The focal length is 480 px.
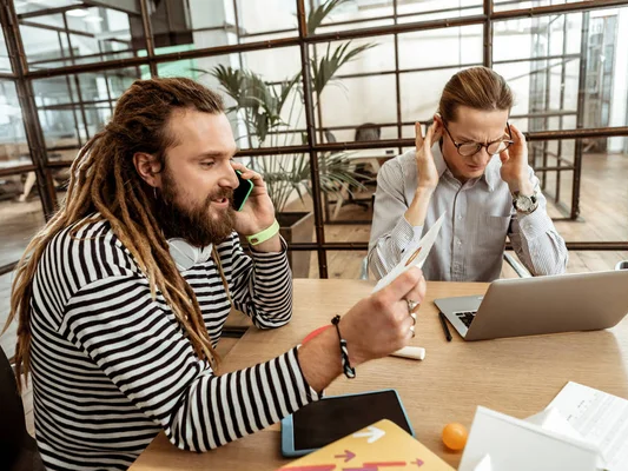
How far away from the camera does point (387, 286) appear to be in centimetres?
71

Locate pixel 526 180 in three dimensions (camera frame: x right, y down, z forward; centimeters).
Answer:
(67, -17, 151)

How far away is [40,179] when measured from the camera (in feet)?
8.20

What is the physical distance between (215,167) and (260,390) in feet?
1.60

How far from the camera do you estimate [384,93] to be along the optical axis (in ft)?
7.65

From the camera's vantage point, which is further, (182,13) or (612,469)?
(182,13)

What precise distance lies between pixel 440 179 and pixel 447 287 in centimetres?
46

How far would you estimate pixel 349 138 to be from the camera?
7.42ft

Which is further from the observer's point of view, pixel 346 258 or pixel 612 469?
pixel 346 258

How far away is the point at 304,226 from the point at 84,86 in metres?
1.33

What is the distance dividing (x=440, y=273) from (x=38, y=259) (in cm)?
123

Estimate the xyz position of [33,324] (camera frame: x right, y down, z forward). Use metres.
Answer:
(-0.54, 0.17, 0.92)

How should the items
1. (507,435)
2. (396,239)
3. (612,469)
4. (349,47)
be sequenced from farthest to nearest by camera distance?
(349,47), (396,239), (612,469), (507,435)

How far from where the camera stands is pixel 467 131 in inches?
57.4

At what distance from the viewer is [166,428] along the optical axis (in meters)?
0.75

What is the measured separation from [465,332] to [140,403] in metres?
0.67

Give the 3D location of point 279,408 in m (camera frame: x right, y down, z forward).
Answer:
(-0.05, 0.26, 0.73)

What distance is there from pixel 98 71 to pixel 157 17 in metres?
0.41

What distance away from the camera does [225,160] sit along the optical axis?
1028 millimetres

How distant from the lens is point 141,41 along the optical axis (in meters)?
2.27

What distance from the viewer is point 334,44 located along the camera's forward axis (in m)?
2.11

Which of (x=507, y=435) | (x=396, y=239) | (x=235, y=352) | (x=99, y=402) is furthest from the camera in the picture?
(x=396, y=239)
